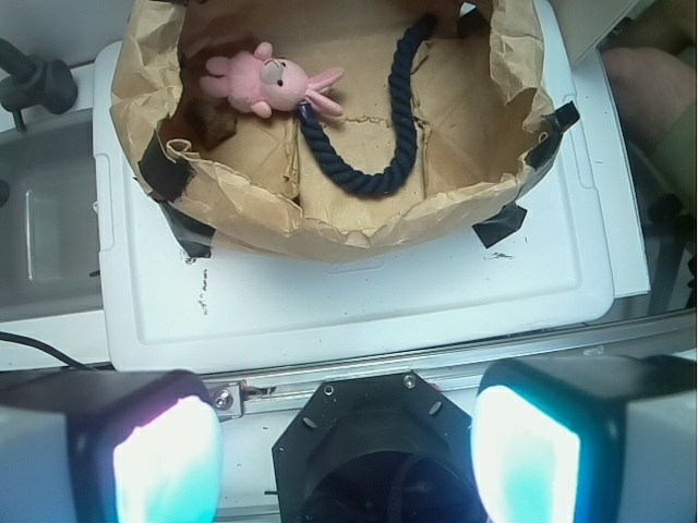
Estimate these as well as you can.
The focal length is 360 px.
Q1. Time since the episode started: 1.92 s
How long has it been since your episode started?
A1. 1.92 s

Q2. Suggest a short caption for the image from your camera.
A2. Pink bunny and rope in paper enclosure

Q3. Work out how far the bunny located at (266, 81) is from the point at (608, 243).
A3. 302 millimeters.

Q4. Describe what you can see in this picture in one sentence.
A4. A pink plush bunny and a dark twisted rope lie inside a brown paper enclosure taped with black tape on a white plastic lid, with two glowing gripper fingers in the foreground.

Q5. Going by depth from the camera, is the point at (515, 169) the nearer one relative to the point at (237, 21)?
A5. Yes.

